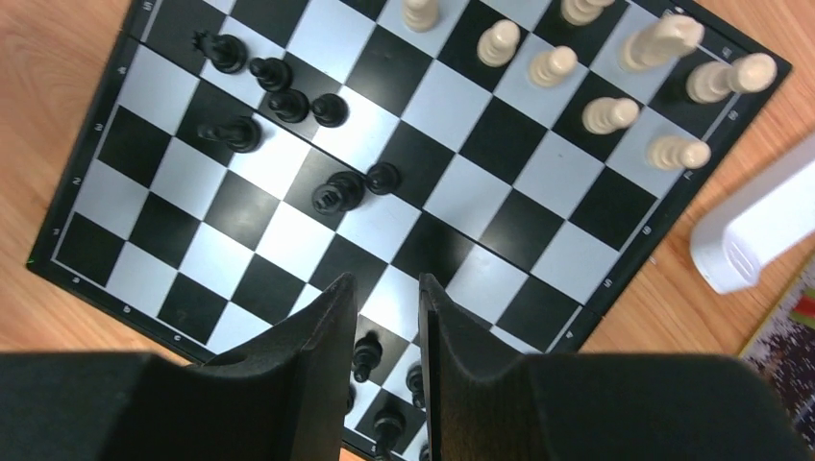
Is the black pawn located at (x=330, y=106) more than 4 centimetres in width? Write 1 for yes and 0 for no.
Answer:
0
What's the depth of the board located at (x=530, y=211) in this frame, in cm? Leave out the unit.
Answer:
20.2
